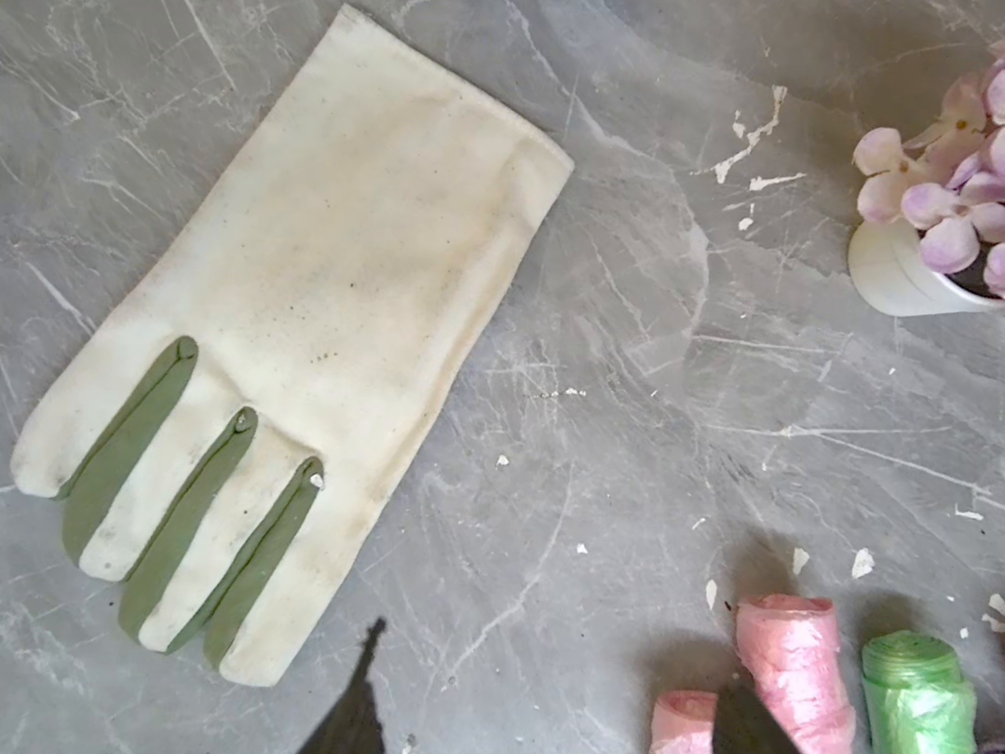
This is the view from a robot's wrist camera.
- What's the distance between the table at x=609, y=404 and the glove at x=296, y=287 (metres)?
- The distance is about 0.145 metres.
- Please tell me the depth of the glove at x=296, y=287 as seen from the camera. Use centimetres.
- About 26.9 centimetres.
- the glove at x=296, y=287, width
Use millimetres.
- Maybe 134 millimetres.
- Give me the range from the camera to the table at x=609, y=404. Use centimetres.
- It's 28.4 centimetres away.
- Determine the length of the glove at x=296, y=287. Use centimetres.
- That's around 25.1 centimetres.
